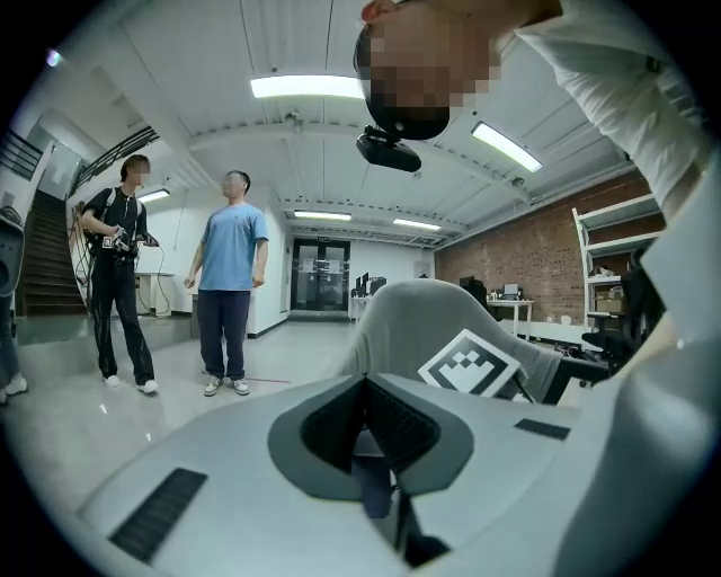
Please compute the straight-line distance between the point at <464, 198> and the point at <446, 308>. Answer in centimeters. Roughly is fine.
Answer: I'd say 381 cm.
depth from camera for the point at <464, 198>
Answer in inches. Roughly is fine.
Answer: I'd say 117 in.
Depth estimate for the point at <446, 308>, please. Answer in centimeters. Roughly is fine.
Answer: Close to 38 cm.
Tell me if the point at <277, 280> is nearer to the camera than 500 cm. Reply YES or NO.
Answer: YES.
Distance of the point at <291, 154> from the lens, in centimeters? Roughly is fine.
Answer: Its depth is about 207 cm.
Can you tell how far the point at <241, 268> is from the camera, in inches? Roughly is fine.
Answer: Roughly 41 in from the viewpoint.
